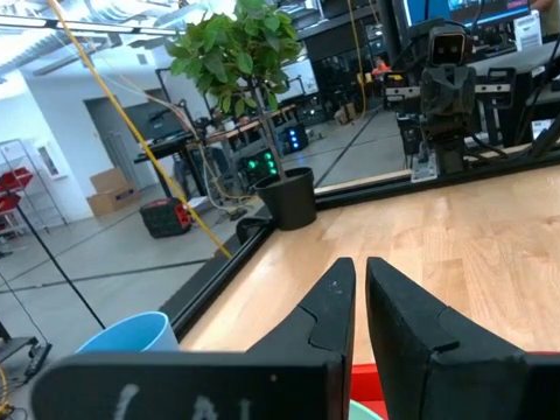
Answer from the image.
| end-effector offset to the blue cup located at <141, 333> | 17.0 centimetres left, 15.3 centimetres down and 17.4 centimetres forward. |
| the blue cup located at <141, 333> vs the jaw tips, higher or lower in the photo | Lower. |
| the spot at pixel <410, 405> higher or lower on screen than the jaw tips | Lower. |
